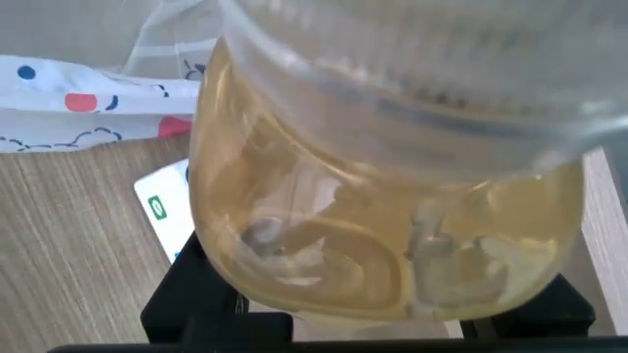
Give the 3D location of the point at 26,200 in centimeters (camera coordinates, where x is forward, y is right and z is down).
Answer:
(20.2, -18.1, 1.6)

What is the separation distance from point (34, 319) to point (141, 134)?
0.425ft

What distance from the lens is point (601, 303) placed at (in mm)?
226

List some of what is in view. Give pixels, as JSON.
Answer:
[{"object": "scanner", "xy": [161, 212]}, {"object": "bag", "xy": [88, 98]}, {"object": "jar", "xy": [393, 196]}]

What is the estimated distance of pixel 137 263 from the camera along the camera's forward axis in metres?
0.240

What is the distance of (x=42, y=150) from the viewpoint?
0.214 metres

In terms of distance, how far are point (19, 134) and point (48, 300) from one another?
0.351 feet

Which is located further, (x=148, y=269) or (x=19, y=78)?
(x=148, y=269)

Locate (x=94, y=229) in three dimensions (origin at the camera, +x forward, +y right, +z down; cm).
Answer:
(22.5, -15.3, 3.9)

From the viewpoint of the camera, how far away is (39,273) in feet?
0.652

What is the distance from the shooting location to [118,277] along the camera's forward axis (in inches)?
9.03

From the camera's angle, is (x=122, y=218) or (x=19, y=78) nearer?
(x=19, y=78)

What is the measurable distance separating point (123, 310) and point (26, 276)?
0.062 metres

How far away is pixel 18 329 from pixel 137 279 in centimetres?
6.7

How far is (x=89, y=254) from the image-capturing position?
220 millimetres

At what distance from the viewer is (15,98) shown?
0.189 m

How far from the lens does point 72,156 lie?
0.225 m
